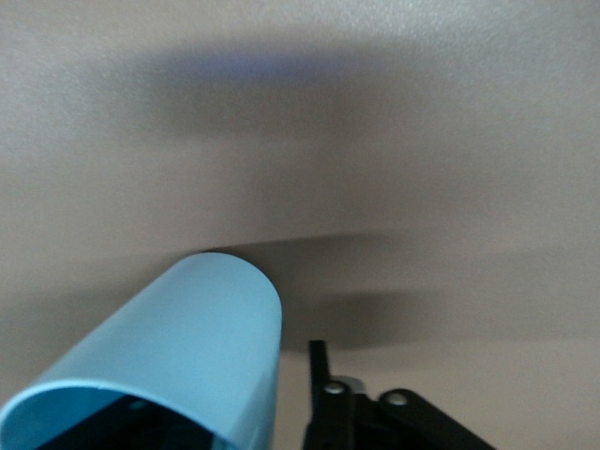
1. Quick one: depth of the point at x=138, y=69 in inches?
5.1
2. In this picture, how far from the camera is the point at x=504, y=359 in inches?
6.6
3. distance camera the point at x=374, y=189
Give it in inches.
5.5
4. Given 2.7in, is the point at x=106, y=83 nearer the camera than that? Reply YES or NO.
NO
